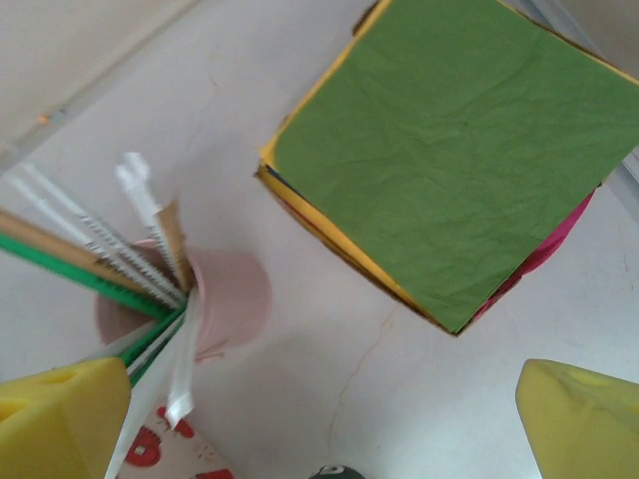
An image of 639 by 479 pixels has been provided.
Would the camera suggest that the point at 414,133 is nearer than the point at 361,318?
Yes

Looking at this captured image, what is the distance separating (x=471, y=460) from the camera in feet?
1.003

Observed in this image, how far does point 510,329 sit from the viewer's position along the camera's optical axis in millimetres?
309

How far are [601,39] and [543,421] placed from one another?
1.202ft

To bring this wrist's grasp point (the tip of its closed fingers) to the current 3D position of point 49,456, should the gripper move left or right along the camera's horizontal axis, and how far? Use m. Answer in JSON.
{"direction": "left", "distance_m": 0.049}

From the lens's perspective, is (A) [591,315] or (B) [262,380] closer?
(A) [591,315]

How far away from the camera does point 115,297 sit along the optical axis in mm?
290

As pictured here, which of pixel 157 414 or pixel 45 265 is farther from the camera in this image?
pixel 157 414

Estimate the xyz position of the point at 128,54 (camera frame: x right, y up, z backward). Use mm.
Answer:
(-227, 222, -466)

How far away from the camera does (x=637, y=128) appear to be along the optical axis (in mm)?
241

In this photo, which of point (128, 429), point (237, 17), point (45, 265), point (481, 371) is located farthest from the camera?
point (237, 17)

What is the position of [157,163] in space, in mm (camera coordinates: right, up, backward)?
(-173, 83, -423)

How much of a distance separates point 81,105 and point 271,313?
352 millimetres

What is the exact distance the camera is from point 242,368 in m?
0.368

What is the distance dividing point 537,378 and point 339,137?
24.4cm

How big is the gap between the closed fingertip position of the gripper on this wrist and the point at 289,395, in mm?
281

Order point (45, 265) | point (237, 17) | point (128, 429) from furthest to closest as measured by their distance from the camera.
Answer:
point (237, 17), point (45, 265), point (128, 429)

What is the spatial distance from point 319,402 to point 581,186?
0.862 ft

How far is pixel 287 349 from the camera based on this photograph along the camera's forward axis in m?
0.358

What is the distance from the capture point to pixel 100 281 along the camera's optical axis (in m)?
0.283

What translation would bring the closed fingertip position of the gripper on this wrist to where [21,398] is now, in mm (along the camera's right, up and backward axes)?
(-56, 4, 22)

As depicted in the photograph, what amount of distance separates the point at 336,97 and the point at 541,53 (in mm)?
144

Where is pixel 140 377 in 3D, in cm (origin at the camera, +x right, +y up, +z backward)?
(-11.3, -8.8, -24.8)

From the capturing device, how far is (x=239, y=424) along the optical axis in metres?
0.363

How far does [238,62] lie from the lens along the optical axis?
40.8cm

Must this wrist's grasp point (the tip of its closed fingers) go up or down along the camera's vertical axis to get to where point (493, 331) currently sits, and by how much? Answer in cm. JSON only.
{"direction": "down", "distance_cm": 4.0}

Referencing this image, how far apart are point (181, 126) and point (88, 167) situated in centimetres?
12.8
